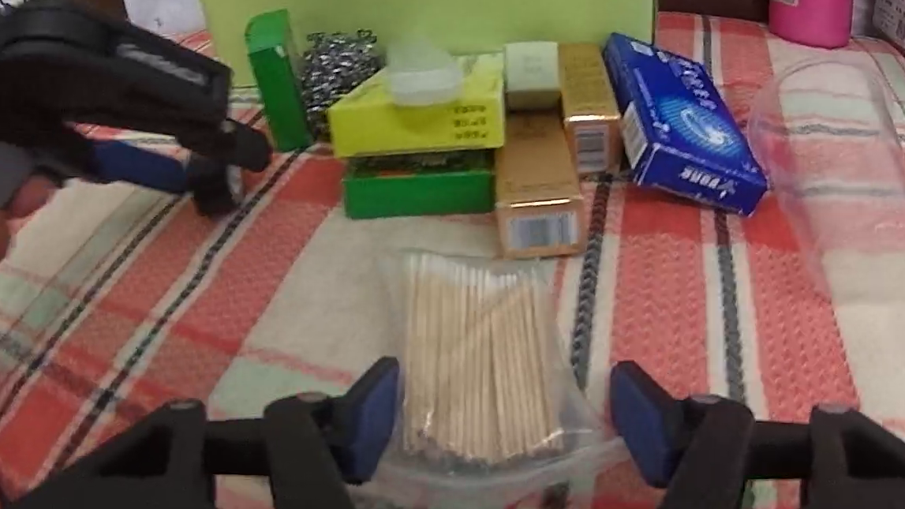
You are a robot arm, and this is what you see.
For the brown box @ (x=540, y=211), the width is 1.2 inches.
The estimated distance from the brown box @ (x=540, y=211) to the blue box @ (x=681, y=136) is 2.7 inches.
